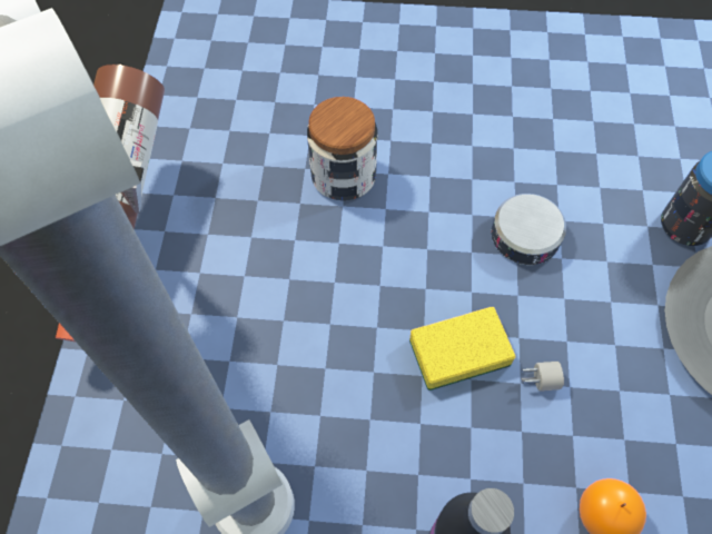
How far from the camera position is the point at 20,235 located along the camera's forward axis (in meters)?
0.225

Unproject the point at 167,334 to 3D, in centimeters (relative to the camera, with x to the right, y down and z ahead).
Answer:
(-8.8, 3.2, 33.4)

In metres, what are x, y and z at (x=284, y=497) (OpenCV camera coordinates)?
(-0.070, 0.226, 0.697)

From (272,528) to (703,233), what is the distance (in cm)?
58.9

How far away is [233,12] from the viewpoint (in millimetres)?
1064

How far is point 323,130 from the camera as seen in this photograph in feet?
2.686

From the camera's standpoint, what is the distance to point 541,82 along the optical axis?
3.267 feet

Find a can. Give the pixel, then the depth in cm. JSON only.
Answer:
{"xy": [528, 229], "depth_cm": 84.1}

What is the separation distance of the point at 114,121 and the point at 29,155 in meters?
0.601

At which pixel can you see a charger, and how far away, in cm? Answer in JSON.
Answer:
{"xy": [545, 376], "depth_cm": 76.4}

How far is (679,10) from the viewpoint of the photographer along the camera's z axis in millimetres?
1907

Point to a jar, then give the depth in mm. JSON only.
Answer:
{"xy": [343, 148], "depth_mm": 809}

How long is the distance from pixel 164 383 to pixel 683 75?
2.990 feet

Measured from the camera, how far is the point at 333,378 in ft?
2.598

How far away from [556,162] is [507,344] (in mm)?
283

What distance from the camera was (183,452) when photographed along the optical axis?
45.1cm

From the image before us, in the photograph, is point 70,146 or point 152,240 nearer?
point 70,146

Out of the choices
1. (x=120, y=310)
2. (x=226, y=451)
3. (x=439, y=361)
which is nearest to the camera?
(x=120, y=310)

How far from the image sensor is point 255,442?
0.565 meters

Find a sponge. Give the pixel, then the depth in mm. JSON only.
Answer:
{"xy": [461, 348], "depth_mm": 778}

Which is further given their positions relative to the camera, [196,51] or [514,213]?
[196,51]
